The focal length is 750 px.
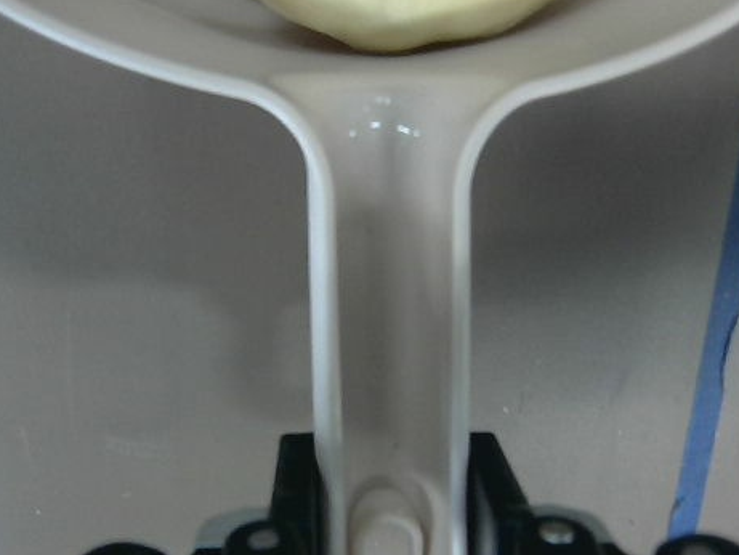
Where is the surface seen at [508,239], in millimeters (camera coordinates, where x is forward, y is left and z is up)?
(220, -40, 11)

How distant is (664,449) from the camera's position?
250mm

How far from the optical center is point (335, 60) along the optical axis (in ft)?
0.571

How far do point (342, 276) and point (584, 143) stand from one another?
9.4 cm

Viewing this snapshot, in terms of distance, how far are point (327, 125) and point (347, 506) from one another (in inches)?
3.08

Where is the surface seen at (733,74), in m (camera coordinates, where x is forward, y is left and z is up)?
(0.212, -0.100, 0.056)

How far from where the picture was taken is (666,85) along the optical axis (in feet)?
0.693

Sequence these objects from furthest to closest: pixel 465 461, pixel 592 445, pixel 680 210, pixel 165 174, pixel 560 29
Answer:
1. pixel 592 445
2. pixel 680 210
3. pixel 165 174
4. pixel 560 29
5. pixel 465 461

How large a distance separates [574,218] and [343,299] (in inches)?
3.63

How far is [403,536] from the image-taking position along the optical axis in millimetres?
154

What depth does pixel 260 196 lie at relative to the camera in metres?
0.206

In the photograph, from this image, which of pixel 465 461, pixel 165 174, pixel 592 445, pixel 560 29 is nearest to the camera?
pixel 465 461

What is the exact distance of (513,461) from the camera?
24.4cm

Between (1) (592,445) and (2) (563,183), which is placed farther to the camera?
(1) (592,445)

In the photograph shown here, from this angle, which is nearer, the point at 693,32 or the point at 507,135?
the point at 693,32

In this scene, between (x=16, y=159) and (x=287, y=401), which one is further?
(x=287, y=401)

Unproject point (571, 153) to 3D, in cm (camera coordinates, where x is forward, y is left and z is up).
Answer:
(21.3, -5.7, 3.5)

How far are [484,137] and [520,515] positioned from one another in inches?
2.80

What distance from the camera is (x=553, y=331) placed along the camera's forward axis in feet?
0.758

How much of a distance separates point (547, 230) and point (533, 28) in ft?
0.196

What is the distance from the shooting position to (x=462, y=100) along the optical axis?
0.153m

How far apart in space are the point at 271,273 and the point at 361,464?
0.074 m

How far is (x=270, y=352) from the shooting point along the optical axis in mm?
222
